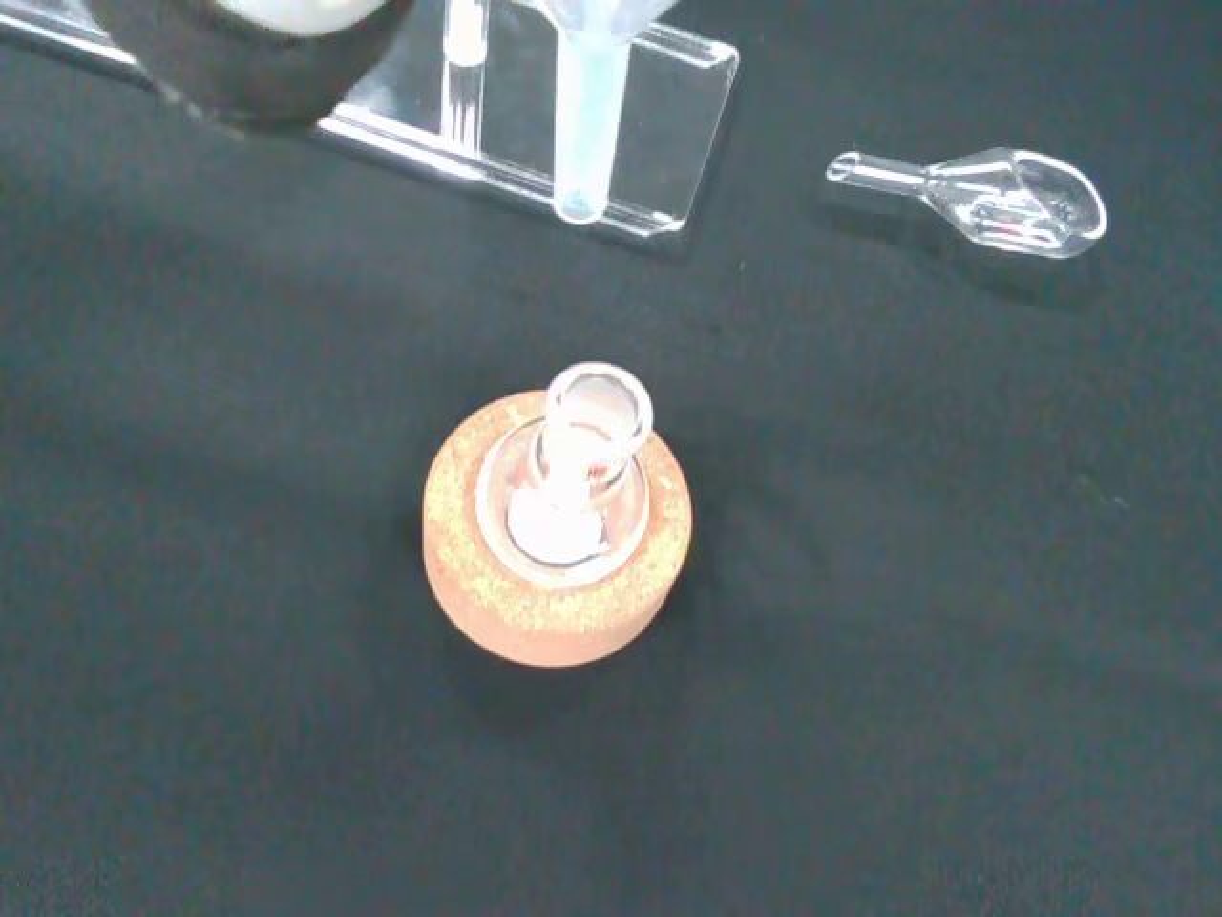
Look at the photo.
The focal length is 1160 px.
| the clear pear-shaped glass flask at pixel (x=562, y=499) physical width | 4.8 cm. |
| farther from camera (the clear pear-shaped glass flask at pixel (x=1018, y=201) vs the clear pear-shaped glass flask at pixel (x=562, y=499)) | The clear pear-shaped glass flask at pixel (x=1018, y=201). |
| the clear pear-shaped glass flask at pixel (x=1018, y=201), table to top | 1.7 cm. |
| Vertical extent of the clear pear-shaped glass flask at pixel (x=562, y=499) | 8.8 cm. |
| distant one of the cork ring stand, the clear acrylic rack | The clear acrylic rack. |
